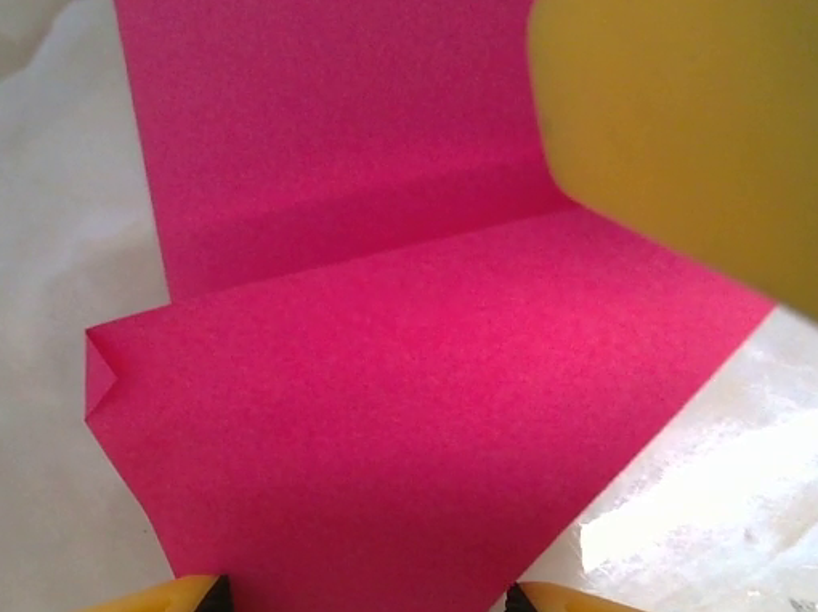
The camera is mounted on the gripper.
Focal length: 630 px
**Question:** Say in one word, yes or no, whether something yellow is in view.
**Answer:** Yes

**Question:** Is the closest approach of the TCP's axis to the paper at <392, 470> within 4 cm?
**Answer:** Yep.

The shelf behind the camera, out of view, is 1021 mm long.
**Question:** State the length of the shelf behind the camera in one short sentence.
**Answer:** The shelf is 1021 mm long.

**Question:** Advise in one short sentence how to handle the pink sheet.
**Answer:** Grip it gently by an edge so it doesn't tear or crumple.

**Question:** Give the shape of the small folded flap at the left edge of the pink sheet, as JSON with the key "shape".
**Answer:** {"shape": "triangle"}

